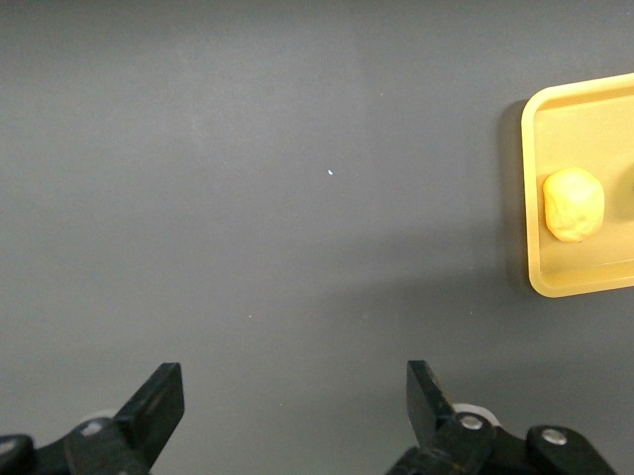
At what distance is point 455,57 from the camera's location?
18.20 inches

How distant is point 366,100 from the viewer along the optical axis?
0.473m

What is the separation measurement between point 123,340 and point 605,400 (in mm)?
704

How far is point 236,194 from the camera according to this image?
1.631 ft

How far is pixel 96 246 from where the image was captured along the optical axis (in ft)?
1.678

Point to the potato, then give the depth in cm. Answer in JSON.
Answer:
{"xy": [574, 203], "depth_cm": 44.7}

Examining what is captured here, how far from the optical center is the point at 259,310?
1.740 ft

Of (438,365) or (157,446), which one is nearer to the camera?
(157,446)

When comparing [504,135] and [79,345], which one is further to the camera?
[79,345]

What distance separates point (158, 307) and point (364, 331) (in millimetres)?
288

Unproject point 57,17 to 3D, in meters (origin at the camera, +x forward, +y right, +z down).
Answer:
(0.454, -0.312, -0.267)

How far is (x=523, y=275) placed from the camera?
0.520 meters

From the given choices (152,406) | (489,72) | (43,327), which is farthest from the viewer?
(43,327)

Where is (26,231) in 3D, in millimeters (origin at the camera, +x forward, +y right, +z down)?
(507, -392, -14)

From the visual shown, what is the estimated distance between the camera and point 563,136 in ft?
1.567

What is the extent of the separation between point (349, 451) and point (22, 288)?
52.2 cm

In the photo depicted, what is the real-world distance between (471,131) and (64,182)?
525 mm

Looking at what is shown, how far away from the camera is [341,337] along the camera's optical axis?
53.9cm
